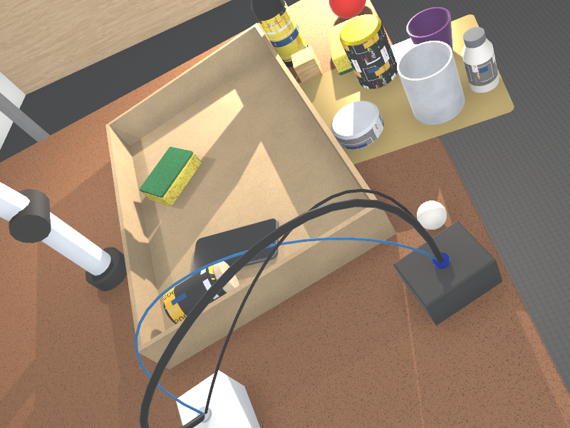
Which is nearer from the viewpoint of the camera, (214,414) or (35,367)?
(214,414)

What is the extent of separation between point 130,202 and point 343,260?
47.0 cm

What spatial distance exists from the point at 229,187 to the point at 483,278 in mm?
500

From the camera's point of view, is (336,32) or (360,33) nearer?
(360,33)

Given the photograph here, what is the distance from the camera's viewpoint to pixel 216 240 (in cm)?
88.8

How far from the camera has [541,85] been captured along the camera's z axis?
75.04 inches

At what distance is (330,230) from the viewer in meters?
0.71

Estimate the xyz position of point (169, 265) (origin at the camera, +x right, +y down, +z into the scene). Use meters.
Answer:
(-0.203, 0.090, 0.919)

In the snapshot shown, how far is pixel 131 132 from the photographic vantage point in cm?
117.7

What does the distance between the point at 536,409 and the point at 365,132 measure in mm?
468

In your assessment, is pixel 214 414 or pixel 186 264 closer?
pixel 214 414

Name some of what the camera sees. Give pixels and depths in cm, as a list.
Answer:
- jar (194, 291): 77.9 cm
- can (369, 51): 86.9 cm
- block (306, 65): 100.9 cm
- sponge (170, 175): 100.3 cm

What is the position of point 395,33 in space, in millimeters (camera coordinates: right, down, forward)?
(520, -845, 2444)

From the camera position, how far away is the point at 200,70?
1.13 m

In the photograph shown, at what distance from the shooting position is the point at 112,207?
3.610 feet

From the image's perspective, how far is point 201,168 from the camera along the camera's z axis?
103.1cm

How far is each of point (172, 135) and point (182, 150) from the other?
0.13 meters

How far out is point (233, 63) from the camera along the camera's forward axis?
1.14m
